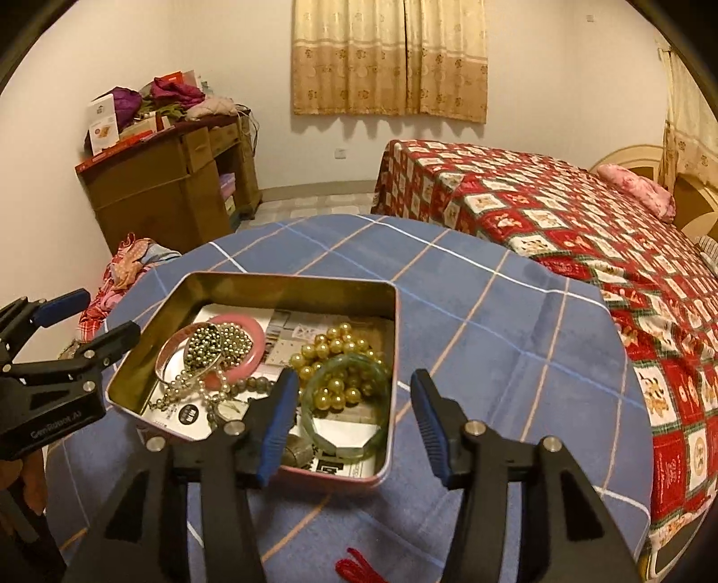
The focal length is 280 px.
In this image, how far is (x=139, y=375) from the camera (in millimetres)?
172

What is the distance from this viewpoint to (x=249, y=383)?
192 millimetres

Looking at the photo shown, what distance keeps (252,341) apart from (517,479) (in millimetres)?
214

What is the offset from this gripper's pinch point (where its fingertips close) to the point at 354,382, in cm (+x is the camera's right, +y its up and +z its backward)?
(0.1, -1.6, -5.5)

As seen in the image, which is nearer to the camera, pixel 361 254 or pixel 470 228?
pixel 361 254

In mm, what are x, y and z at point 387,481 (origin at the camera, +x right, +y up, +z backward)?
(23, -110, -145)

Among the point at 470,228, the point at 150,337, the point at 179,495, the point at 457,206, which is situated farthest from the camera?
the point at 457,206

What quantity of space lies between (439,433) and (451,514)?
0.343 ft

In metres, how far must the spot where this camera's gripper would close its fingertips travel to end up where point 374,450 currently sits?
0.063

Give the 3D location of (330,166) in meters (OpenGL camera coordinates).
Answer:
(-0.164, 1.120, -2.001)

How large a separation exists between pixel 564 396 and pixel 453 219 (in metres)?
0.537

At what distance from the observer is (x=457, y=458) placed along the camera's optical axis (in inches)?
2.58

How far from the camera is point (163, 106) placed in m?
0.849

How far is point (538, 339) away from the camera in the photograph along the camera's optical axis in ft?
0.701

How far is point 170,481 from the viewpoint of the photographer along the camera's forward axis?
0.053 metres

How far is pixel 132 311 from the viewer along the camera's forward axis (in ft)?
0.828

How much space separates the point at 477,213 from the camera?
0.486 metres

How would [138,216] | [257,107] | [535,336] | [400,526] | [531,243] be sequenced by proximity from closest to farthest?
[400,526] → [535,336] → [531,243] → [138,216] → [257,107]

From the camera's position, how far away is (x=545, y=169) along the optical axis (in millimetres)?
940

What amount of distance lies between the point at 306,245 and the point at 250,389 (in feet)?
0.666

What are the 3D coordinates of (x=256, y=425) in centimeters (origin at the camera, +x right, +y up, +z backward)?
(-3.0, -3.8, -7.8)

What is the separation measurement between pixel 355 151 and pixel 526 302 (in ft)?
6.824

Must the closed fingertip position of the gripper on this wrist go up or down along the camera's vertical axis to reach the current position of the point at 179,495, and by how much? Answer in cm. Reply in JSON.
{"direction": "down", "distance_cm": 1.9}

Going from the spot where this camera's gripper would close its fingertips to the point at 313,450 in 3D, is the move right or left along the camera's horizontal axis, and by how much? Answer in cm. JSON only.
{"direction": "left", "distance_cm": 2.5}

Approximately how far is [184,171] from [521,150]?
2627 mm

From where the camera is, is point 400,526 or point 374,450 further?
point 374,450

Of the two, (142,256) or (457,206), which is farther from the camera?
(142,256)
